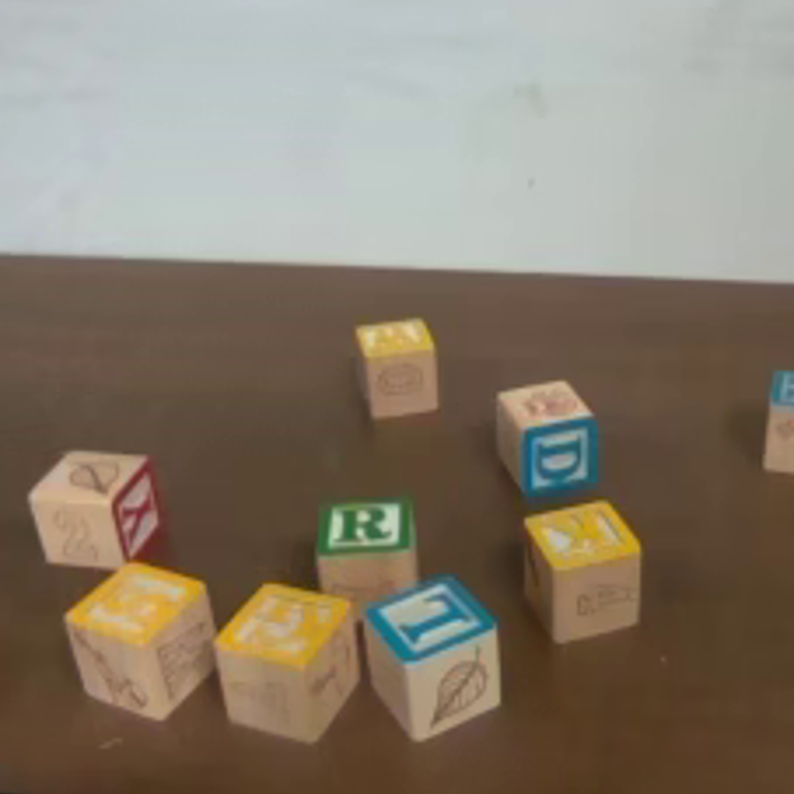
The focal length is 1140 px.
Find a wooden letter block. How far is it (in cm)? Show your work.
Position in the image: (285, 638)
Edge pixels: (217, 644), (357, 679)
Size in pixels = √((357 − 217)² + (679 − 644)²) = 144 px
Real size ≈ 4.2 cm
Depth = focal length × real size ÷ size in pixels = 1140 × 4.2 ÷ 144 = 33.2 cm
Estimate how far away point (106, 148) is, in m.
0.639
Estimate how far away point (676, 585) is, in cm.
40.3
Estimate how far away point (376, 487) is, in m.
0.456
